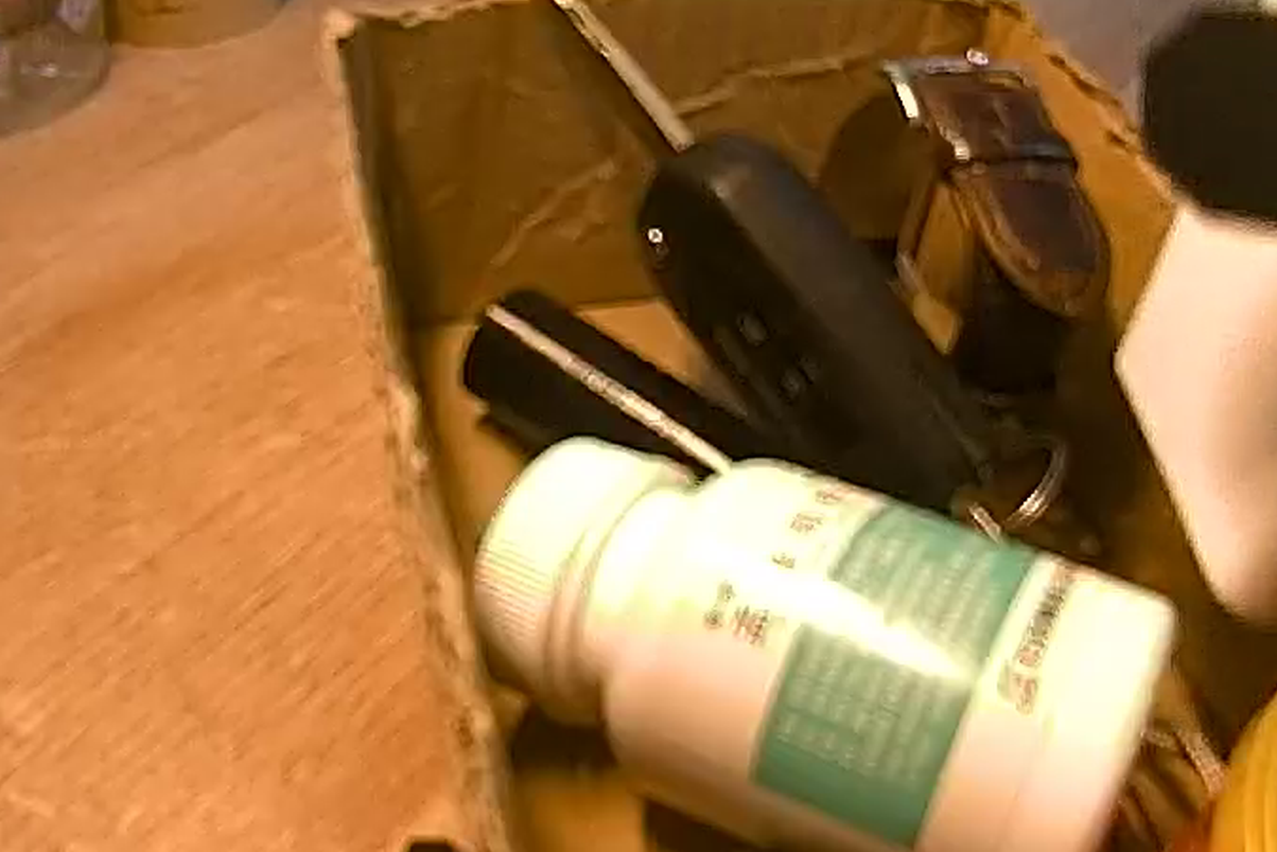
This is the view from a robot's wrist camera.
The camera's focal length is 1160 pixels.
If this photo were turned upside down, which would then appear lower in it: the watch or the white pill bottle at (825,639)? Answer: the watch
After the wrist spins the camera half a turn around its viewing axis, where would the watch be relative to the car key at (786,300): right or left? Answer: left
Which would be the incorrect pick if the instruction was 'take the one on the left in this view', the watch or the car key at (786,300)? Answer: the watch
